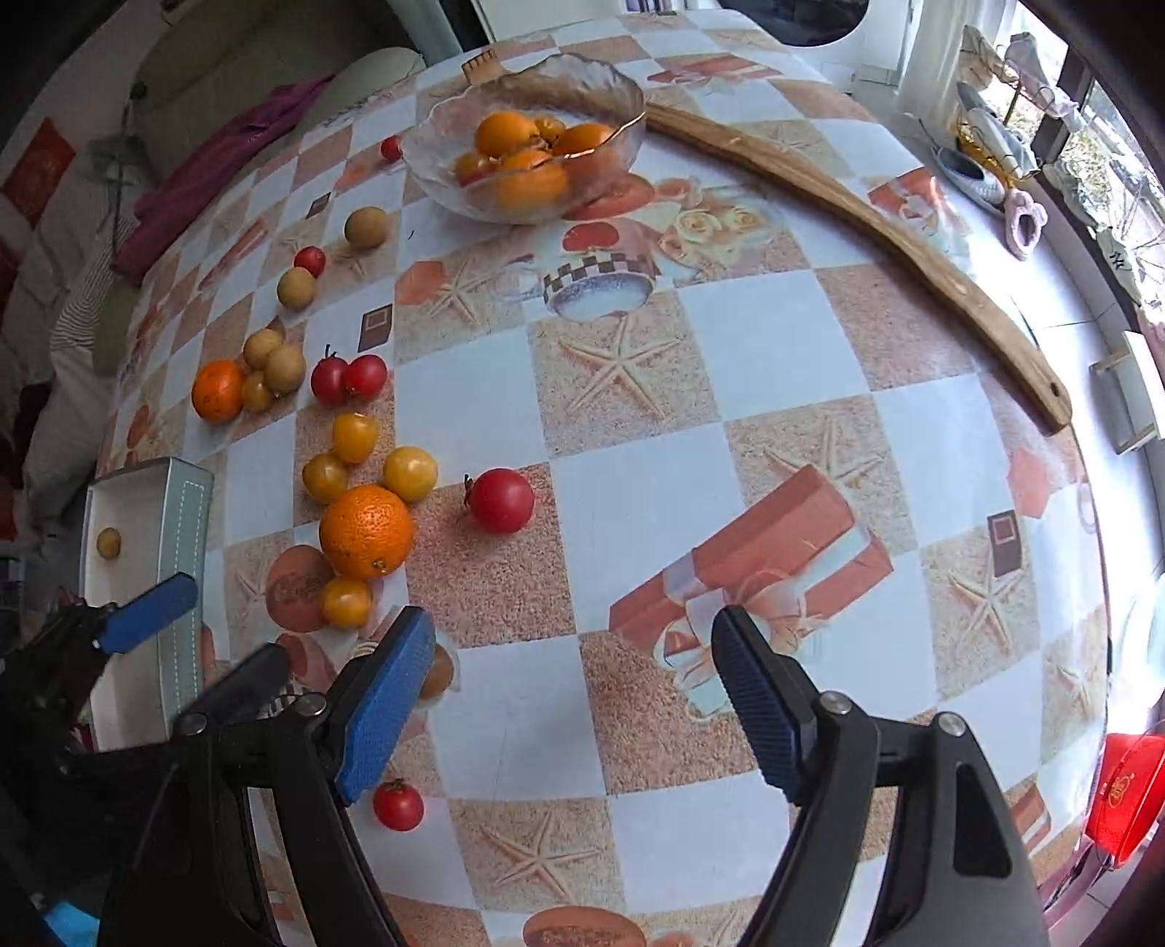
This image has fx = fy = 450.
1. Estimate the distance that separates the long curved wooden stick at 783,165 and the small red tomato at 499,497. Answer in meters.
Roughly 0.213 meters
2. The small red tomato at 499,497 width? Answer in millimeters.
Roughly 24 millimeters
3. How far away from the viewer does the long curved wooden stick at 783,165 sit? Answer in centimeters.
Roughly 16.1 centimeters
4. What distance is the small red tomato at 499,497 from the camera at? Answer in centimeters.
Roughly 14.7 centimeters
